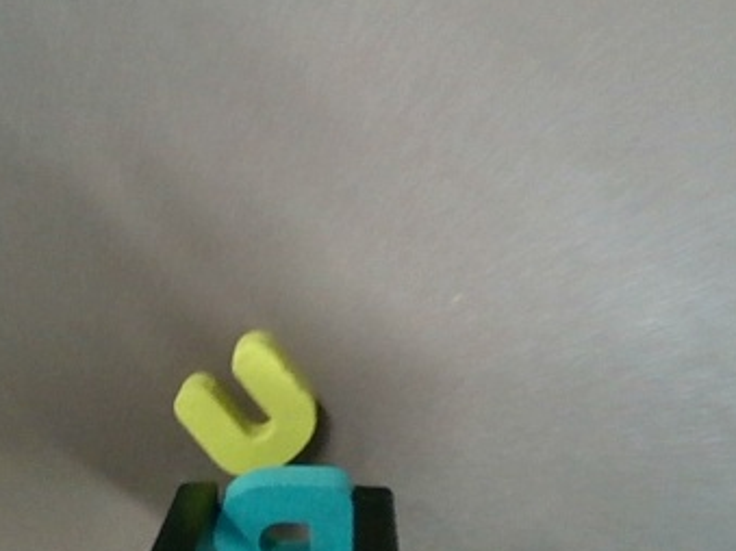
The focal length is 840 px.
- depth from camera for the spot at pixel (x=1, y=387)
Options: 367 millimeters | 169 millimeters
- 169 millimeters
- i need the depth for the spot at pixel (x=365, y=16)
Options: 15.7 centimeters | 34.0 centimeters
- 15.7 centimeters
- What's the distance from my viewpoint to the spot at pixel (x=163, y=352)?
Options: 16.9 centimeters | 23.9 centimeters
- 16.9 centimeters
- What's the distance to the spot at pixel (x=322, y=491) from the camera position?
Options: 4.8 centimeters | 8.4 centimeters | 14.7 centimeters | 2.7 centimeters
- 14.7 centimeters
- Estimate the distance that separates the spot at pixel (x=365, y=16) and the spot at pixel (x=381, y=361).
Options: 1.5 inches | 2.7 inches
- 2.7 inches
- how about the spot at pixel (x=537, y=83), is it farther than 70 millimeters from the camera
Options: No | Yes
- Yes
